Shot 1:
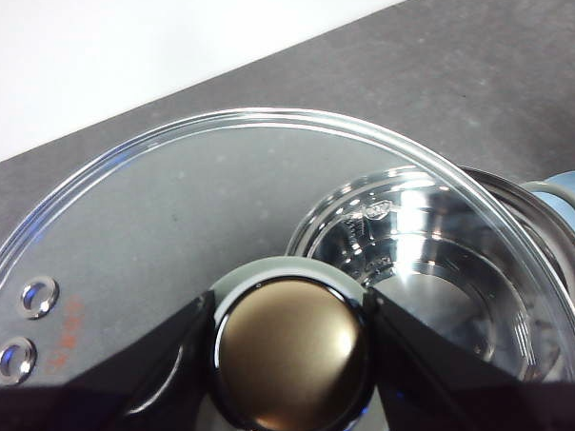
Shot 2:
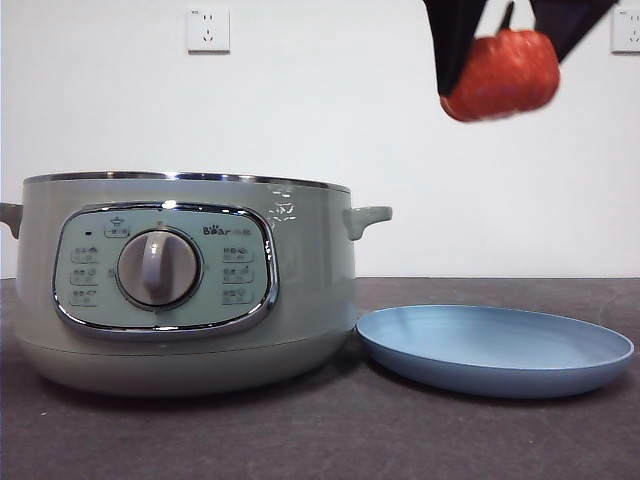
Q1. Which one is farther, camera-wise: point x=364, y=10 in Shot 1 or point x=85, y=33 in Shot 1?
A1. Point x=364, y=10 in Shot 1

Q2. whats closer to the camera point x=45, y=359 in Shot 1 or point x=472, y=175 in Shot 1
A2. Point x=45, y=359 in Shot 1

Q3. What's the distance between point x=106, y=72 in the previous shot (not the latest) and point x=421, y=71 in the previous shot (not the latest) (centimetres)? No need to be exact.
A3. 52 centimeters

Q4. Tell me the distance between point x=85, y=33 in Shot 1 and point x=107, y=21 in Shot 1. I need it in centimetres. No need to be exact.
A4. 4 centimeters

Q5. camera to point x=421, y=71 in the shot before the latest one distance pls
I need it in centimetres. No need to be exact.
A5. 71 centimeters

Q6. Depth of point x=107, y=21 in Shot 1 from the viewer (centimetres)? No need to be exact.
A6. 66 centimeters

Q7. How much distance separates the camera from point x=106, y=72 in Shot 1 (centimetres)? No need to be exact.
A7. 71 centimeters

